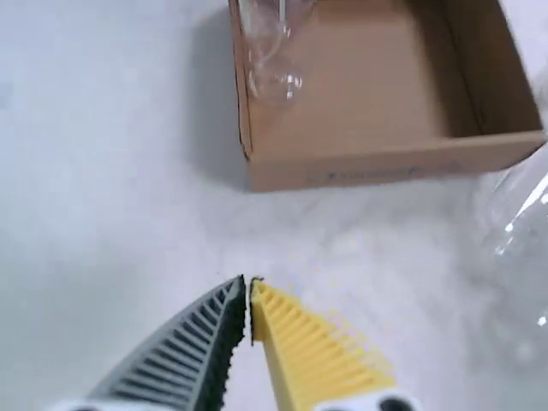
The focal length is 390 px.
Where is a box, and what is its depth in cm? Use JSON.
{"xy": [368, 167], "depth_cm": 25.0}
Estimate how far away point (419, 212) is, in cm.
26.9
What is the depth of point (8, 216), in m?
0.290
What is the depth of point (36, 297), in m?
0.270
